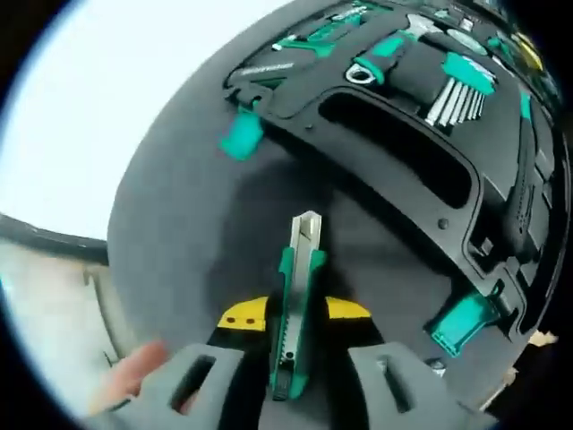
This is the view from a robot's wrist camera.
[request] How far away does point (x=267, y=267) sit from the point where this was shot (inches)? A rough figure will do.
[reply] That's 5 inches.
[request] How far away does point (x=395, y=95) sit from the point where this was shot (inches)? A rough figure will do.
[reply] That's 4 inches.
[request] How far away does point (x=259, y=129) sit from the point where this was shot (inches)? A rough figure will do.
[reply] That's 6 inches.
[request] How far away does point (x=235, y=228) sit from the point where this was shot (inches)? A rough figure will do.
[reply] That's 6 inches.
